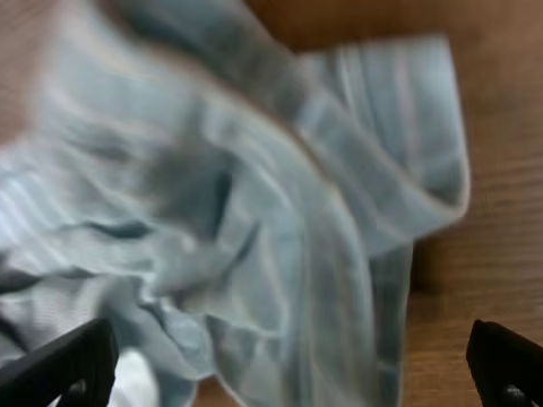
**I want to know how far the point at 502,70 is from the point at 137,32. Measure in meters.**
0.09 meters.

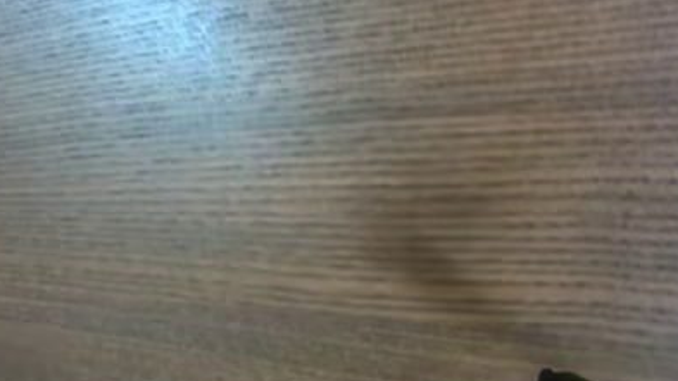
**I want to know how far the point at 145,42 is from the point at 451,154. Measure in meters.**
0.08 meters.

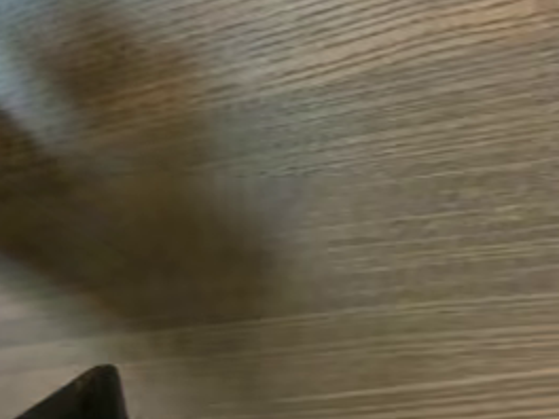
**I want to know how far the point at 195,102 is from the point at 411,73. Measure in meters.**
0.08 meters.

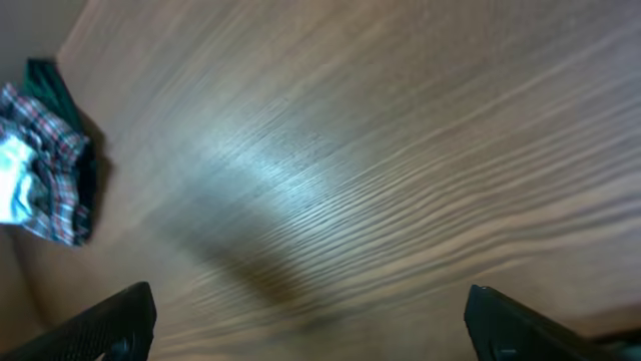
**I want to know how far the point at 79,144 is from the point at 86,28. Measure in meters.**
0.21 meters.

